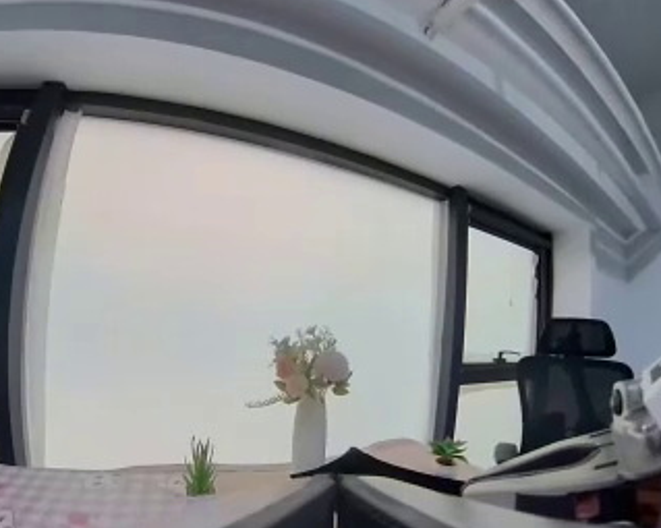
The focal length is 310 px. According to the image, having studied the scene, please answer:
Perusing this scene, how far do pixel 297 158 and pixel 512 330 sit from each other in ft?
4.857

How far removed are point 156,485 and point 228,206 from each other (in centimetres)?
89.2

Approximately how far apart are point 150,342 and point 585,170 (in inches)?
88.45

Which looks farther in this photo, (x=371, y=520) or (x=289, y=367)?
(x=289, y=367)

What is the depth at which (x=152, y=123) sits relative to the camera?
39.89 inches

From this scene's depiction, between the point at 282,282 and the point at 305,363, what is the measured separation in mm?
588

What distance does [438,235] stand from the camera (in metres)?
1.487

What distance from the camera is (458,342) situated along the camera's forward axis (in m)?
1.351

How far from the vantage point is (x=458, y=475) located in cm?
55.9

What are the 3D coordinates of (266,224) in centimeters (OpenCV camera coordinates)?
(-23.4, -14.7, 114.7)

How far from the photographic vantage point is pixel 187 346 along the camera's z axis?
96.1cm

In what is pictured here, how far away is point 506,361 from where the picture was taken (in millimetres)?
1575

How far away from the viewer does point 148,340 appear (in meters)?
0.914

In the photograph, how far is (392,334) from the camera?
1308 millimetres

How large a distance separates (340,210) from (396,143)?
0.340 m

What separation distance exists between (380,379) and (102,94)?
4.950 ft

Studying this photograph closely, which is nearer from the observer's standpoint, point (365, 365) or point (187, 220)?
point (187, 220)

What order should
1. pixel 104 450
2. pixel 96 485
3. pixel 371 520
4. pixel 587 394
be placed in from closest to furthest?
pixel 371 520 < pixel 96 485 < pixel 104 450 < pixel 587 394

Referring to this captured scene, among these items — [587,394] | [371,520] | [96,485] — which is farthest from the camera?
[587,394]

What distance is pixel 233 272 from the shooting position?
1.068 m

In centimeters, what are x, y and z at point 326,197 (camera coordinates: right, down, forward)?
(-1.7, -26.7, 126.6)

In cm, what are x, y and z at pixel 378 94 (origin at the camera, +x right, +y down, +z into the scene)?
(15.5, -57.4, 101.2)

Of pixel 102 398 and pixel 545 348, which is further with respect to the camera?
pixel 545 348
